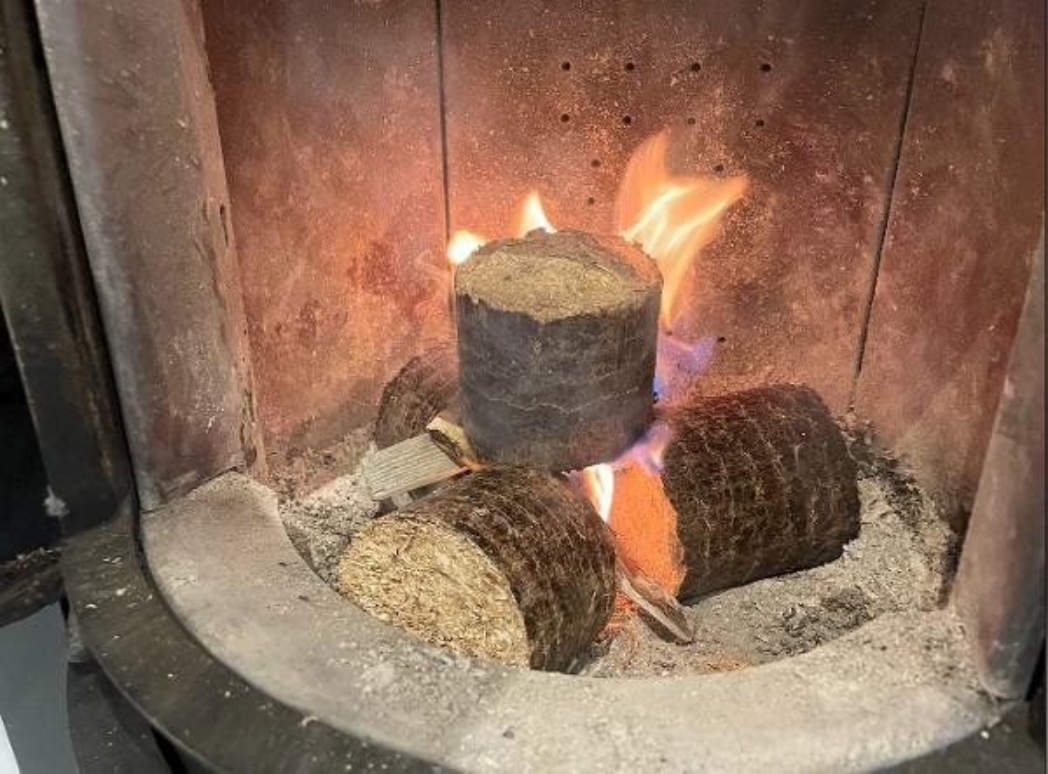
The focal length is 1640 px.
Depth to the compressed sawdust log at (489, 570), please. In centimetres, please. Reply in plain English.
In this image, the depth of the compressed sawdust log at (489, 570) is roughly 68.3 centimetres.
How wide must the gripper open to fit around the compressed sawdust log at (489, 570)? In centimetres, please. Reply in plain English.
The compressed sawdust log at (489, 570) is roughly 7.9 centimetres across.
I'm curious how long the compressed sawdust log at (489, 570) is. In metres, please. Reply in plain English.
The estimate for the length of the compressed sawdust log at (489, 570) is 0.115 metres.
